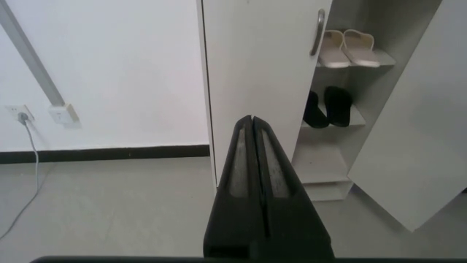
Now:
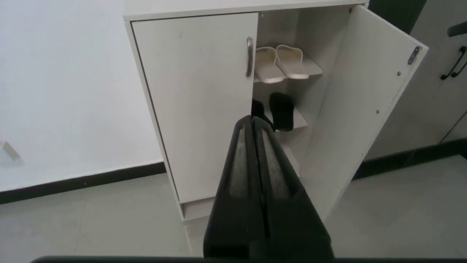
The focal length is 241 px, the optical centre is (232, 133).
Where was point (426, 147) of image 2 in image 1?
out of view
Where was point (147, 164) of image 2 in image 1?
[189, 145]
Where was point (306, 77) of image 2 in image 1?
[377, 65]
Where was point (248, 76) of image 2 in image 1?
[312, 55]
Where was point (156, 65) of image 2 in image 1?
[219, 32]
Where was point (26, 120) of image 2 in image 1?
[89, 86]
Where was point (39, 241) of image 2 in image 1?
[86, 200]
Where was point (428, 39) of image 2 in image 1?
out of view
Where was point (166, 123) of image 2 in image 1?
[219, 98]
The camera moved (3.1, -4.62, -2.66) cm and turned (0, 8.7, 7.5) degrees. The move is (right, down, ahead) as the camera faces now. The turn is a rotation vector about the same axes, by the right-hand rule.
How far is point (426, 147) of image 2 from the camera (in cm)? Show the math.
Same point in image 1: out of view, so can't triangulate
Depth: about 118.7 cm
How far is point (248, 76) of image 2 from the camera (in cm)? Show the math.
Same point in image 1: (312, 55)
Lens distortion: small
Without the rotation = (312, 55) rotated by (0, -8.7, -7.5) degrees = (263, 51)
Disparity in y = 51 - 76 = -25 px
Pixels from centre = 51 - 133 = -82 px
Depth = (focal length * move down - pixels from centre * move ahead) / disparity = (241 * (-4.62) - (-82) * (-2.66)) / (-25) = (-1113.42 - 218.12) / (-25) = -1331.54 / (-25) = 53.3 cm
